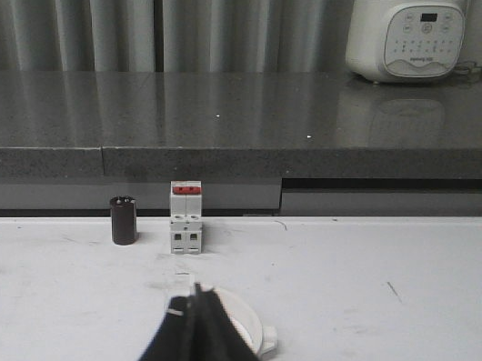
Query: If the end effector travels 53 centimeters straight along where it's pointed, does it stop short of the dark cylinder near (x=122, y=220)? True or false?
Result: false
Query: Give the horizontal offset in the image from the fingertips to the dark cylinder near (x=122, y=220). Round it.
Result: left 8 centimeters
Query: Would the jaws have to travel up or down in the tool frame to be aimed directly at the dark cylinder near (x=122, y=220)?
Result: down
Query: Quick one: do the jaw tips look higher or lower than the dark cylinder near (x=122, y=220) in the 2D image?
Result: lower
